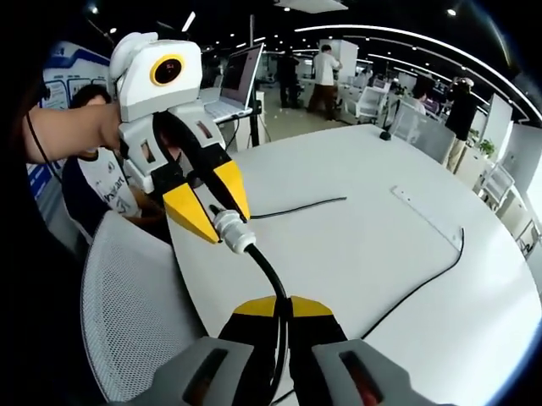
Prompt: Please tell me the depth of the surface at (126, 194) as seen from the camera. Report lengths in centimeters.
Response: Its depth is about 57.6 cm.

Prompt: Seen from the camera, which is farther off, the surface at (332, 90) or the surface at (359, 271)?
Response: The surface at (332, 90) is deeper.

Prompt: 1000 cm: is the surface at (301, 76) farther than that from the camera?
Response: No

